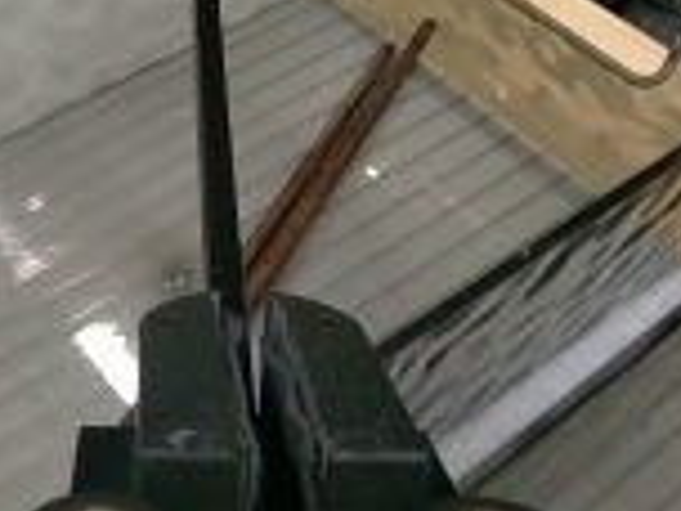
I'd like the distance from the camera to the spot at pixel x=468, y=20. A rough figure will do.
0.32 m

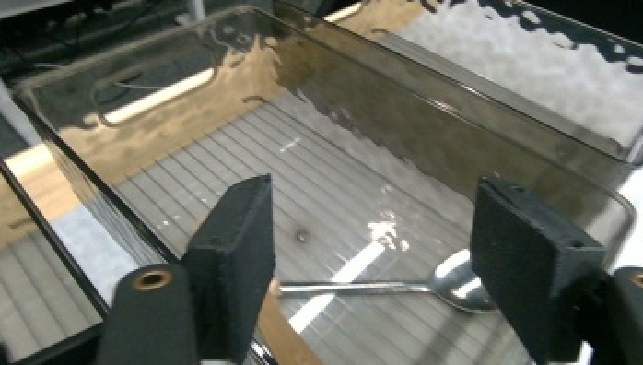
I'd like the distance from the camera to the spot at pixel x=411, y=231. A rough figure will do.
0.25 m

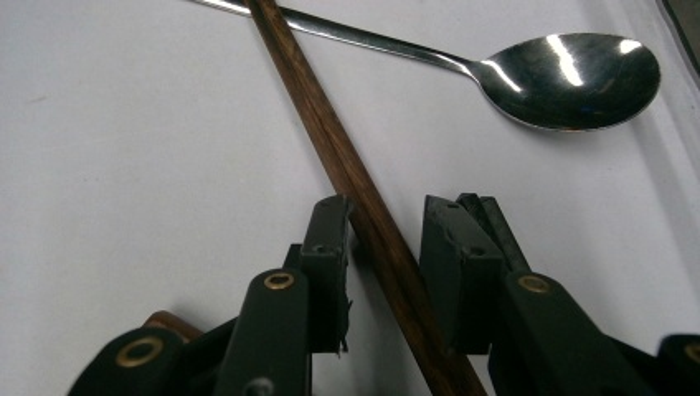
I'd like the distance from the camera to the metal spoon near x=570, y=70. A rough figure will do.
0.11 m

